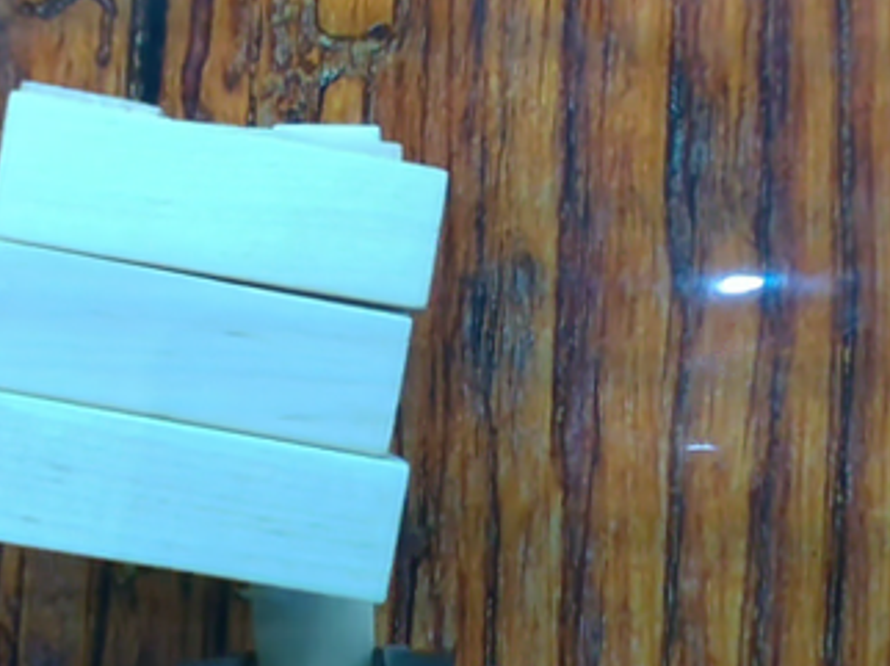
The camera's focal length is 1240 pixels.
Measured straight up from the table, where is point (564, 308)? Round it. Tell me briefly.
Point (564, 308) is 0 cm above the table.

